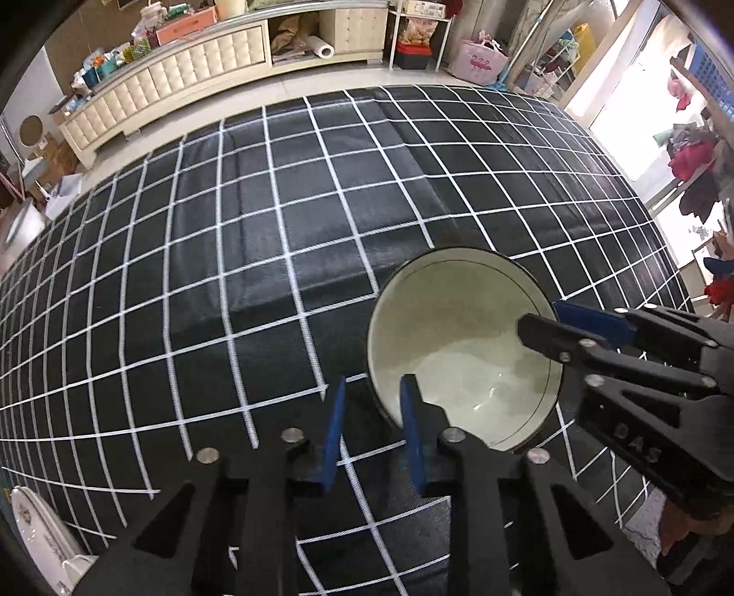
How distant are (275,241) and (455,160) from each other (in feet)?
0.583

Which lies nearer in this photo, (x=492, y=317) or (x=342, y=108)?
(x=492, y=317)

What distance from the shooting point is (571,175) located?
0.251 metres

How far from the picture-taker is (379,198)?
0.664ft

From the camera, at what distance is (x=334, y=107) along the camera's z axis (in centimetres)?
24.5

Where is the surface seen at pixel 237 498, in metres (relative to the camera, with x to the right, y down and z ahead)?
(-0.040, 0.058, 0.063)

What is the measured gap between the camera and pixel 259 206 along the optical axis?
0.192m

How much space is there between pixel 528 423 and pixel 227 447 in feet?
0.535

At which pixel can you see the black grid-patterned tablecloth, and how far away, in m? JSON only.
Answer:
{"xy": [229, 256], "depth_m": 0.177}

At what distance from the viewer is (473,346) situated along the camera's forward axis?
0.149m

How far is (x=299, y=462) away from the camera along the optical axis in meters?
0.071

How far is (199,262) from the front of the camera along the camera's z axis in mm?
173

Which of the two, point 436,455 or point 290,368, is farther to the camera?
point 290,368

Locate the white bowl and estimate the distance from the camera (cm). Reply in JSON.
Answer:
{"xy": [463, 330], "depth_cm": 15.1}

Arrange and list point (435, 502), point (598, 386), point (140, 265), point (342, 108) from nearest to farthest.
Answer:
point (598, 386), point (435, 502), point (140, 265), point (342, 108)

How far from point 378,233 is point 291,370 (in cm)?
10.8

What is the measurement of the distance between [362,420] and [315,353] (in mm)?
47

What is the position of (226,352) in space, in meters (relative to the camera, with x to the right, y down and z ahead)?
(-0.089, 0.027, 0.155)

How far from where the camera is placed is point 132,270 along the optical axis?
166mm
